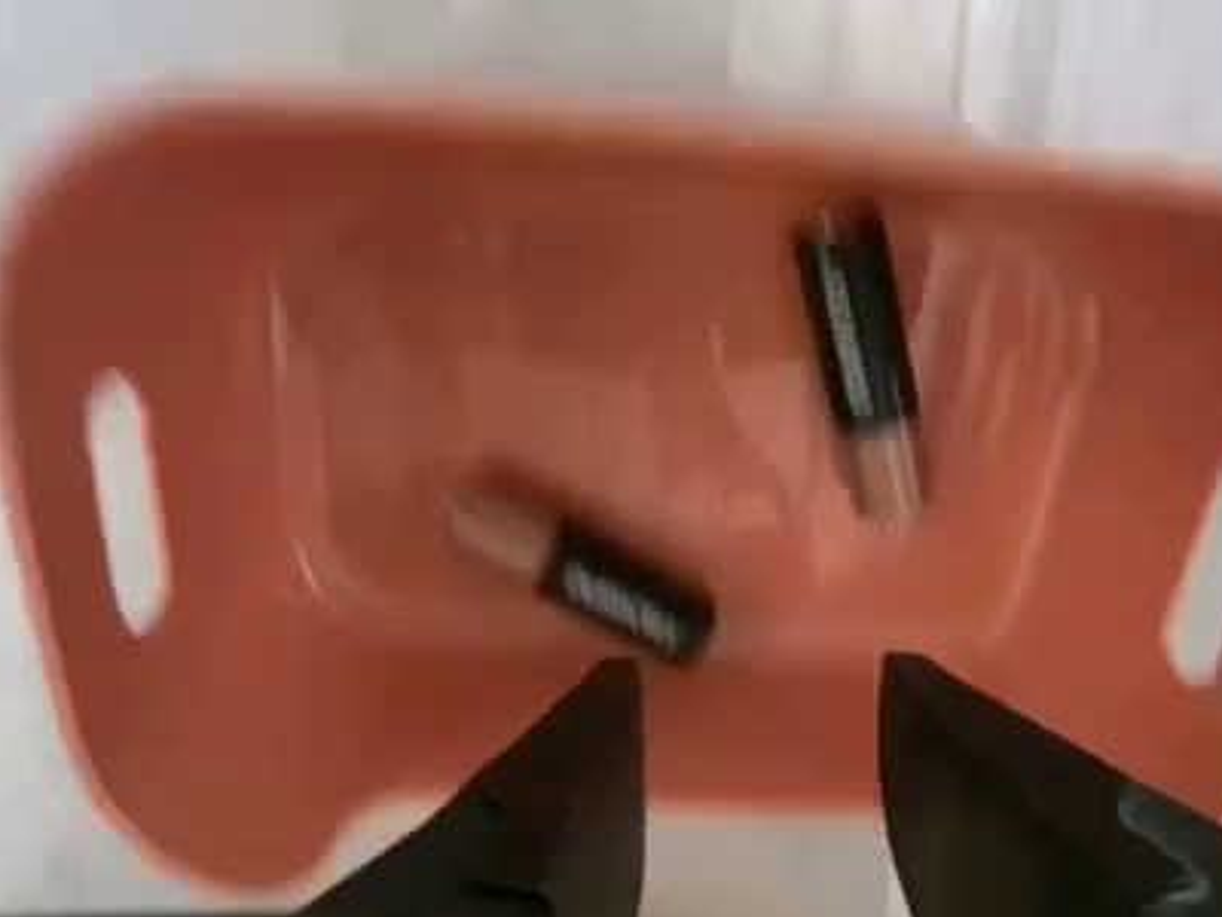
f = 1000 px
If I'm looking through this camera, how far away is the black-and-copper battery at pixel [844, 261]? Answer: 14.2cm
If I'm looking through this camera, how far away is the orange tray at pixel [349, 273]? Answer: 14.5cm
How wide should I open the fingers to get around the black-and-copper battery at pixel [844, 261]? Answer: 1.3cm
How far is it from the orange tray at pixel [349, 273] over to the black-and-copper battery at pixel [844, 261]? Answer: 7.2cm
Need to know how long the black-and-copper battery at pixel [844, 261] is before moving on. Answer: 4.9cm
